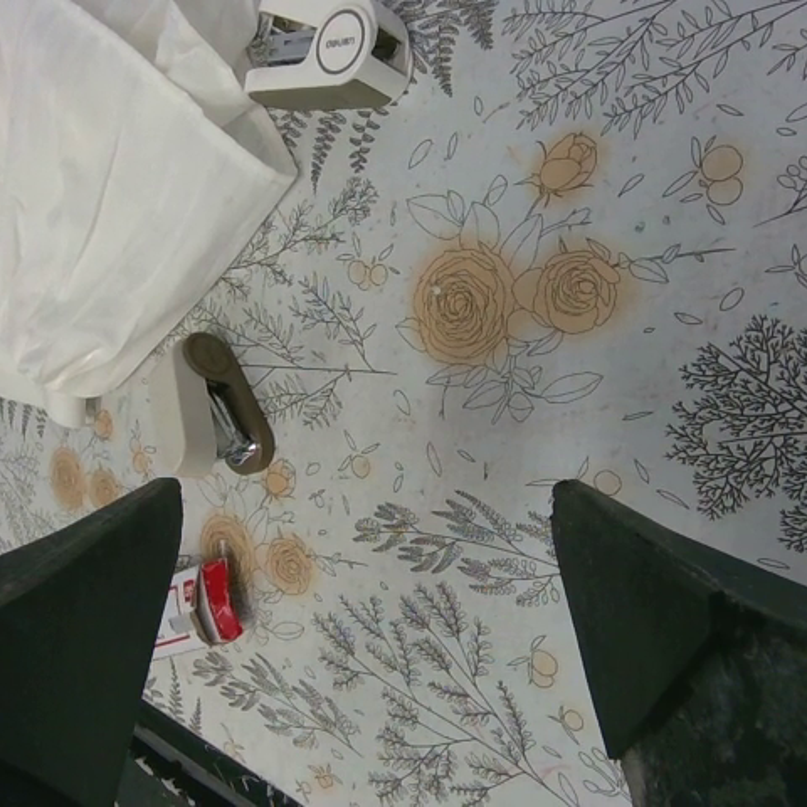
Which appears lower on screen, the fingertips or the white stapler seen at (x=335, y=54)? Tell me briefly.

The fingertips are lower in the picture.

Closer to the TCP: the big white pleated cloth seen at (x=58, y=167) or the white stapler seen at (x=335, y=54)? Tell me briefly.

I'd say the white stapler.

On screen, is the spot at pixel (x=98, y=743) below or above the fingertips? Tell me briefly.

The spot at pixel (x=98, y=743) appears below the fingertips in the image.

